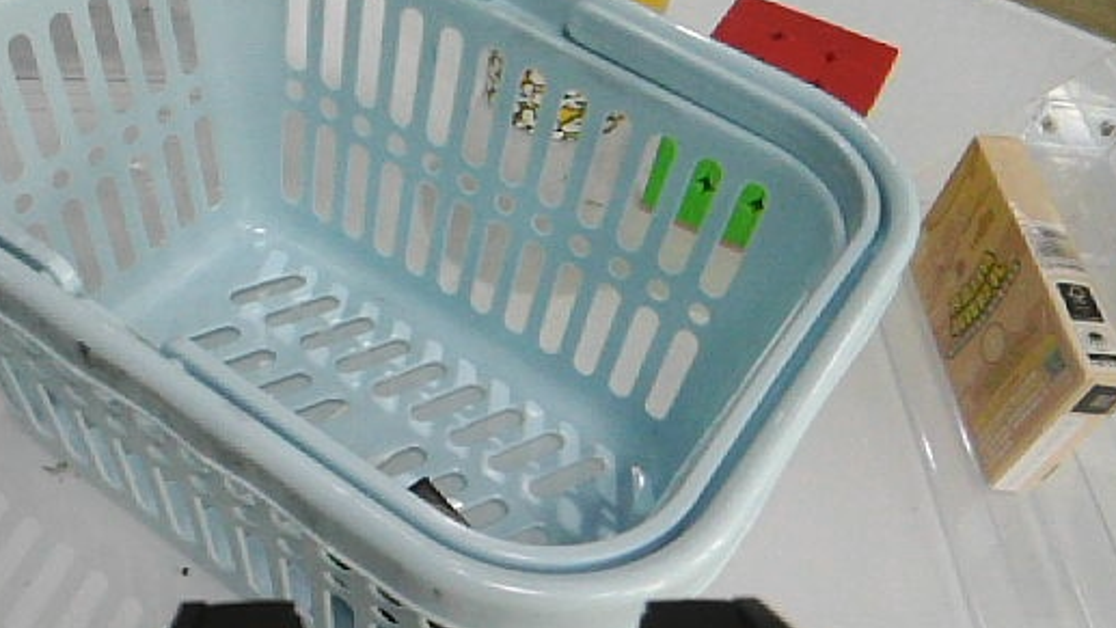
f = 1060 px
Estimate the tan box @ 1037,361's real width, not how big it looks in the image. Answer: approximately 8.1 centimeters
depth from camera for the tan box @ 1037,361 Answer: approximately 46.2 centimeters
